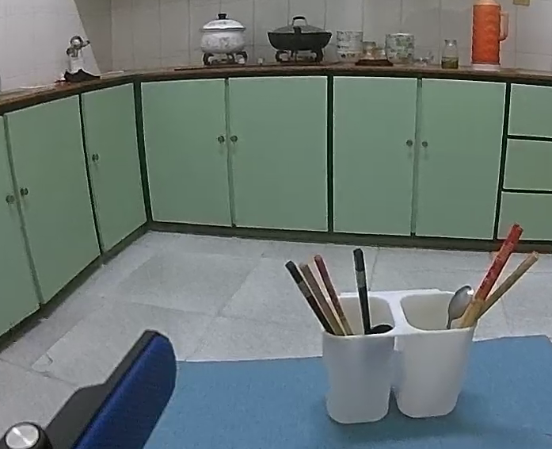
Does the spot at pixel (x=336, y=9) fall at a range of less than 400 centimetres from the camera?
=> yep
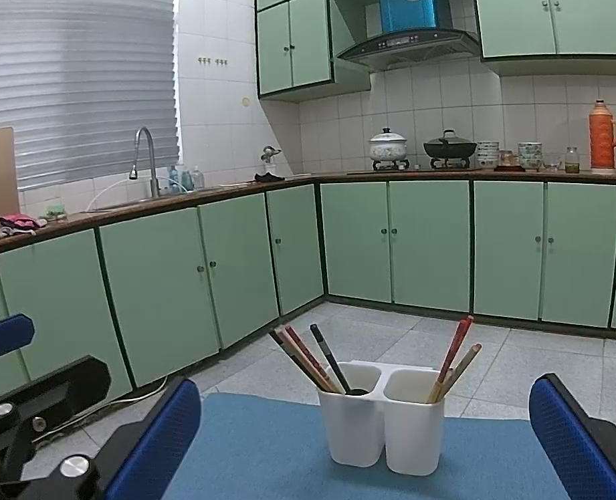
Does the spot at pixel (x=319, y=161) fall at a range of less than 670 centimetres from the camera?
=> yep
